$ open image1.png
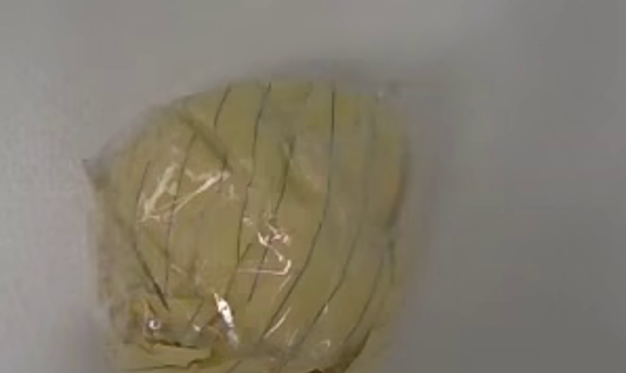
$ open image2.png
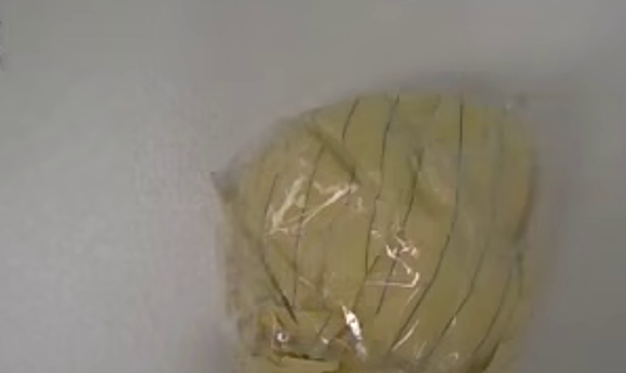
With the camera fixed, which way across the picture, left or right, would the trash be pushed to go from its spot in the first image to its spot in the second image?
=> right
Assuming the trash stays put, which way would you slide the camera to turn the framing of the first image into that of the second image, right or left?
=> left
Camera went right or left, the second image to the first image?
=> right
